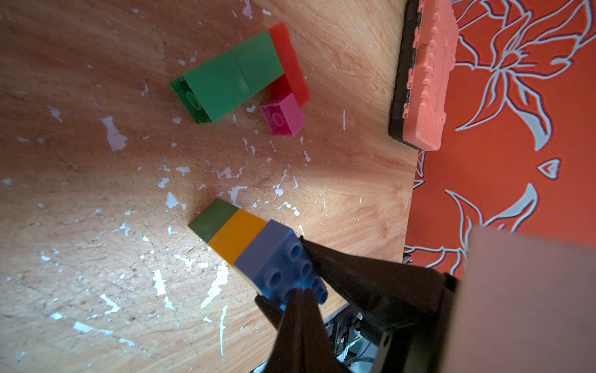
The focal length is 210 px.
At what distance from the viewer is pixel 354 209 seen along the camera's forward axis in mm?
354

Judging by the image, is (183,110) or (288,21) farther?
(288,21)

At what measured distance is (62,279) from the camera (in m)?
0.12

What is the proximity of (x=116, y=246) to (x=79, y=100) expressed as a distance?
8.4cm

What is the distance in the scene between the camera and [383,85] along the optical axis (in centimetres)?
37.0

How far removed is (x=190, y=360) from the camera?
0.18 m

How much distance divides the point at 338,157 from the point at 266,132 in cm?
12.9

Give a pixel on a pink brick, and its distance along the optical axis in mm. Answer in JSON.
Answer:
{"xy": [285, 116], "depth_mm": 184}

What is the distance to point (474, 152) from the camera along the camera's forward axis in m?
0.55

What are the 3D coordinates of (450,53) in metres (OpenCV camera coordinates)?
(0.324, -0.258, 0.454)

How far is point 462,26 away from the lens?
57.7cm

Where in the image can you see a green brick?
[212,217]

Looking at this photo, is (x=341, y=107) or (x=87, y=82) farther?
(x=341, y=107)

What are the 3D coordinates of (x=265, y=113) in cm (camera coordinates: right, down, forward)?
(-3.4, -6.0, 19.9)

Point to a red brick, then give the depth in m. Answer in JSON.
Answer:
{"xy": [290, 62], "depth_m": 0.180}

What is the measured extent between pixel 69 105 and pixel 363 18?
0.34m

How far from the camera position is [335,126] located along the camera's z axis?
286 mm

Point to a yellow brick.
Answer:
(237, 236)

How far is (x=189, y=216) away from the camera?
0.545 feet

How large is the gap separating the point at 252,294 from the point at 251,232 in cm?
12.9
